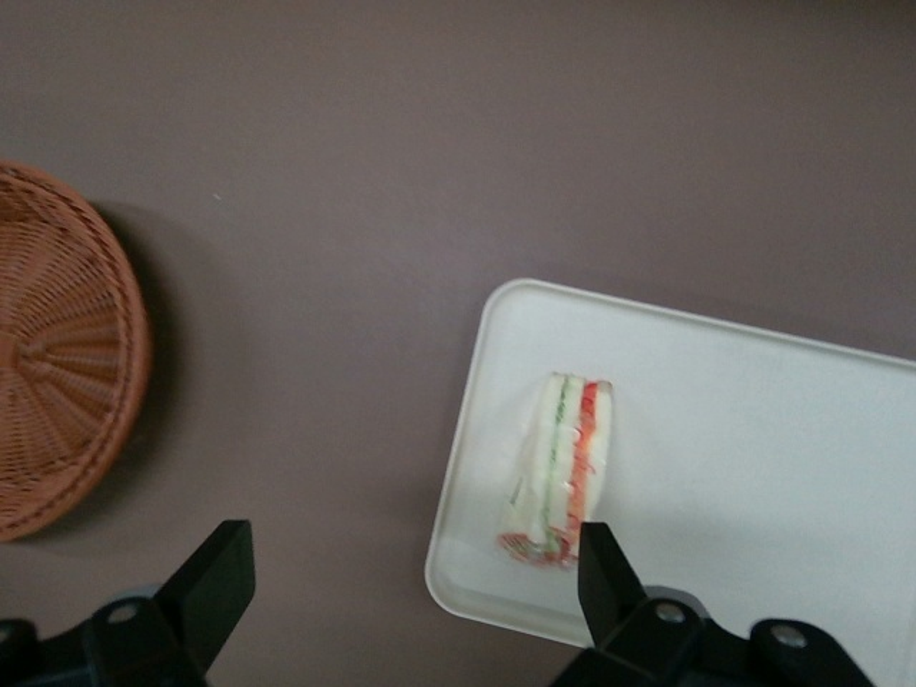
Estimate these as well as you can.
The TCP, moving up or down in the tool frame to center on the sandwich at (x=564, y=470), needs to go 7.3 cm down.
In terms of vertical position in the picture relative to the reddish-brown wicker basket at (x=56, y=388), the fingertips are further down.
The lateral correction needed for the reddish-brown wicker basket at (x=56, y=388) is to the left.
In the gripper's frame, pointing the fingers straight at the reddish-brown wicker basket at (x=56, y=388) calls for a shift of 31.7 cm to the left and 2.6 cm down.
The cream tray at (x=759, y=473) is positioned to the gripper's right.
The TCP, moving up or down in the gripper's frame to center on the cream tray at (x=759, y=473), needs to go 8.1 cm down.
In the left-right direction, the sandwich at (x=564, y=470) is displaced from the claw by 8.8 cm to the right.
